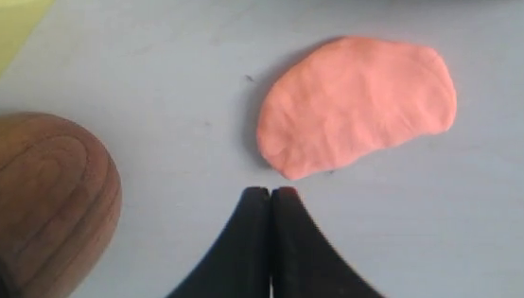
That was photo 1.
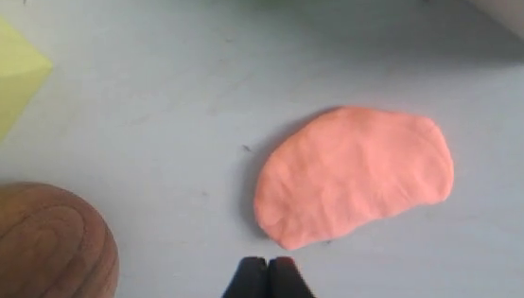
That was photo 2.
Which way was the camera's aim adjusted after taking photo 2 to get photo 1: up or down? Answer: down
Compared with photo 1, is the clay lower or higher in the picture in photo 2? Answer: lower
